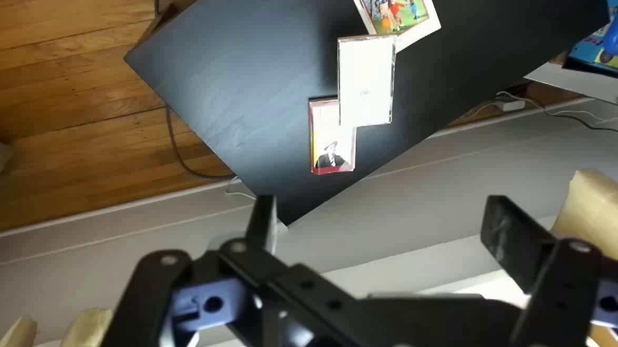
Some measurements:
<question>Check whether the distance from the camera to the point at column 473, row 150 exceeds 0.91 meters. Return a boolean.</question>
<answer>True</answer>
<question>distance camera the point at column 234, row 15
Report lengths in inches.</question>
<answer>About 28.5 inches</answer>
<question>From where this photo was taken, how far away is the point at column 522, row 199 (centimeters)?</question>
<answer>About 112.4 centimeters</answer>
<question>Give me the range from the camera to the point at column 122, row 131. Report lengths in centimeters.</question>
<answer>About 139.3 centimeters</answer>
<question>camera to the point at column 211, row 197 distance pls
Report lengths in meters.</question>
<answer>About 1.462 meters</answer>
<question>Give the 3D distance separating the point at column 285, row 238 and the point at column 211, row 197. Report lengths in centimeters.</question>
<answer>About 45.2 centimeters</answer>
